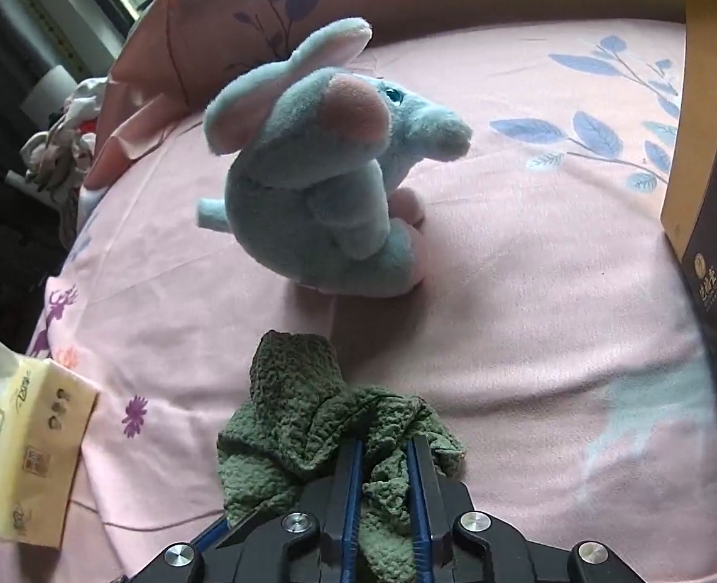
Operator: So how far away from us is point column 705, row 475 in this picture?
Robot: 0.074 meters.
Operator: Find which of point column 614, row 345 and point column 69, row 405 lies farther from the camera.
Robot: Point column 69, row 405.
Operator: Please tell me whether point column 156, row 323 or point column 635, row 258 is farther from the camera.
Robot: Point column 156, row 323.
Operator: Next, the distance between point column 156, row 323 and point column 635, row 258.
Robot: 0.257 meters.
